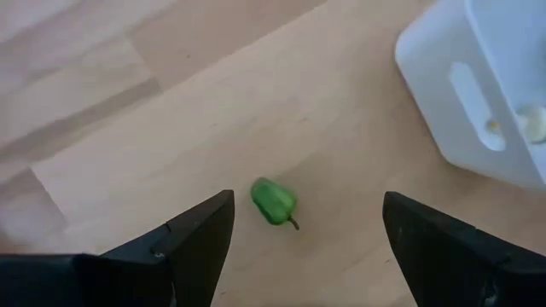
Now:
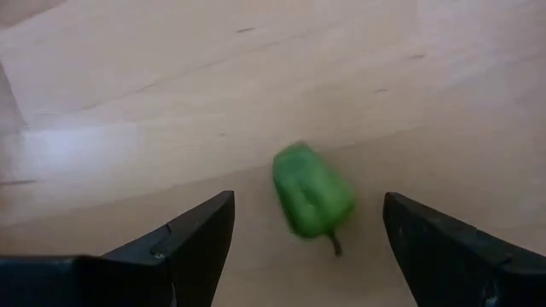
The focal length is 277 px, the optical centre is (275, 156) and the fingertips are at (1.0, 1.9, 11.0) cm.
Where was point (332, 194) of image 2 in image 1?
[285, 197]
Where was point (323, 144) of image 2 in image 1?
[273, 173]
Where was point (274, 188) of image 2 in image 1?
[255, 204]
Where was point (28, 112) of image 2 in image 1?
[68, 214]
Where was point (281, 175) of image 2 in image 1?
[257, 197]
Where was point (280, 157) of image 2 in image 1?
[253, 188]
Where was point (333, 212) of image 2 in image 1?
[288, 207]
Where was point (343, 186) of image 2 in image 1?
[289, 192]
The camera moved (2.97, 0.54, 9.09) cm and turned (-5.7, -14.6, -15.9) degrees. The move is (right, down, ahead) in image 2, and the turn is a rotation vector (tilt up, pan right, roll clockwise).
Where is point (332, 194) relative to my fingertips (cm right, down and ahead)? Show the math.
In image 1: (285, 197)
Lens distortion: small
Without the rotation = (285, 197) rotated by (5.7, 14.6, 15.9) degrees = (348, 182)
Disparity in x = 348 − 332 = 16 px
Pixels from centre = 348 − 275 = 73 px
Depth = (focal length × move right − pixels from centre × move ahead) ÷ disparity = (277 × 2.97 − 73 × 9.09) ÷ 16 = (822.69 − 663.57) ÷ 16 = 159.12 ÷ 16 = 9.9 cm
Right of the camera = (x − centre x) × depth ÷ focal length = (332 − 275) × 9.9 ÷ 277 = 2.0 cm
Down from the camera = (y − centre y) × depth ÷ focal length = (194 − 156) × 9.9 ÷ 277 = 1.4 cm
From the fingertips = (right, down, depth) − fingertips = (2.0, 1.4, 9.9) − (1.0, 1.9, 11.0) = (1.0, -0.5, -1.1) cm
Between the fingers? yes
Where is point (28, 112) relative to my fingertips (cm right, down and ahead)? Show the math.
In image 1: (68, 214)
Lens distortion: small
Without the rotation = (68, 214) rotated by (5.7, 14.6, 15.9) degrees = (159, 139)
Disparity in x = 159 − 28 = 131 px
Pixels from centre = 159 − 275 = -116 px
Depth = (focal length × move right − pixels from centre × move ahead) ÷ disparity = (277 × 2.97 − (-116) × 9.09) ÷ 131 = (822.69 − (-1054.44)) ÷ 131 = 1877.13 ÷ 131 = 14.3 cm
Right of the camera ≈ -12.9 cm
Down from the camera ≈ -2.3 cm
From the fingertips = (right, down, depth) − fingertips = (-12.9, -2.3, 14.3) − (1.0, 1.9, 11.0) = (-13.9, -4.2, 3.3) cm
Between the fingers? no
